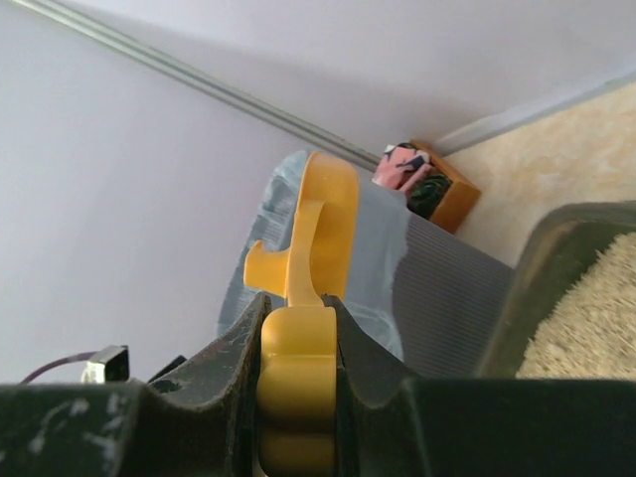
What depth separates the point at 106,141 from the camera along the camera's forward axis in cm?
87.2

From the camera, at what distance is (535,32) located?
1.684 feet

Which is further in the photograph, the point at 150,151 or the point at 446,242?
the point at 150,151

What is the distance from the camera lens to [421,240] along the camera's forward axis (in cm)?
46.1

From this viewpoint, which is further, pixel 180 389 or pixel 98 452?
pixel 180 389

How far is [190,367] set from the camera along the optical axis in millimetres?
88

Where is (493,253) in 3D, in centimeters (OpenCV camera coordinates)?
(23.9, 2.1, 58.6)

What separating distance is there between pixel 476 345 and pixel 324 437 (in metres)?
0.436

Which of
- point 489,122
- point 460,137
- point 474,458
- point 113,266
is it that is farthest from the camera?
point 113,266

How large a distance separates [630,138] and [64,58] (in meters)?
0.970

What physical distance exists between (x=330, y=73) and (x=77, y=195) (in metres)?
0.552

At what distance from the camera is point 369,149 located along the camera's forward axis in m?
1.011

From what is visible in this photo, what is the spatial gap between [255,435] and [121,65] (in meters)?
0.973

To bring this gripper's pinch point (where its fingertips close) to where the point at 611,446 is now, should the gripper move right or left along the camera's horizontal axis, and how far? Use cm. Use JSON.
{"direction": "right", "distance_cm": 2.7}

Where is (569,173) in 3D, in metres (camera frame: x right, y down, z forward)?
(0.302, -0.078, 0.516)

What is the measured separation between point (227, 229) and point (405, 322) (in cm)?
58.3

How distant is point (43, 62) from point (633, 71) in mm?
987

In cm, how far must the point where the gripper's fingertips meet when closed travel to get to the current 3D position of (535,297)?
33.4

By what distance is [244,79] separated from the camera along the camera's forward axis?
89.3 centimetres

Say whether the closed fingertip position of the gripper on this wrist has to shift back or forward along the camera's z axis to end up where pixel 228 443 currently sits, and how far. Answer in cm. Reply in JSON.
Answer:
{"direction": "back", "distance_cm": 8.0}

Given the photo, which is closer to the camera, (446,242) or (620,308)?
(620,308)

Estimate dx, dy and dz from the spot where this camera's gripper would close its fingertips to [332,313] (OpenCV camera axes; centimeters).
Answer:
(0.9, -0.2, -3.9)

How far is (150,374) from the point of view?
87.4 centimetres

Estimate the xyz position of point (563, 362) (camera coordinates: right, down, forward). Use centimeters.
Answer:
(22.6, 11.4, 39.3)

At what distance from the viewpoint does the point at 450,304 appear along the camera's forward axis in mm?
470

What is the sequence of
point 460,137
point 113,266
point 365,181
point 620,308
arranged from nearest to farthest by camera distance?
point 620,308, point 365,181, point 460,137, point 113,266

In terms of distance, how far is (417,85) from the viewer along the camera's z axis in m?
0.709
